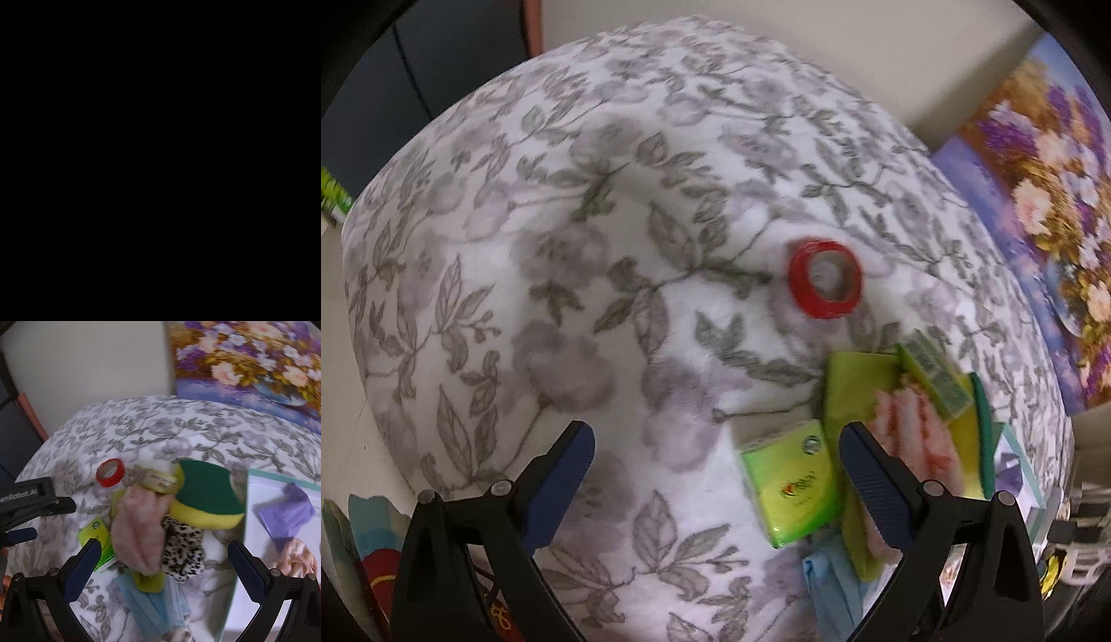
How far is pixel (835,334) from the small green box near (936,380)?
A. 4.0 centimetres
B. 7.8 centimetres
B
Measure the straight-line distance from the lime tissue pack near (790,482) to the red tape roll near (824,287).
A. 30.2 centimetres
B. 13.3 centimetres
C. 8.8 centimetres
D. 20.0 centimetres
B
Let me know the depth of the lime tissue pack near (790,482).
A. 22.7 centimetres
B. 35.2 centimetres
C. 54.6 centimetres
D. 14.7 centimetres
D
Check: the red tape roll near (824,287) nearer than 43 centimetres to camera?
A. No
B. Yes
B
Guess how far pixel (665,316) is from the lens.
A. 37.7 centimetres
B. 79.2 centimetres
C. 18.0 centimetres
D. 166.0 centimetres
C
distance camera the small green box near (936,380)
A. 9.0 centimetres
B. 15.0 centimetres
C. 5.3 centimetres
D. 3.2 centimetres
B
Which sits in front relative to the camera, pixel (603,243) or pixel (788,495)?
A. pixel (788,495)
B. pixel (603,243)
A
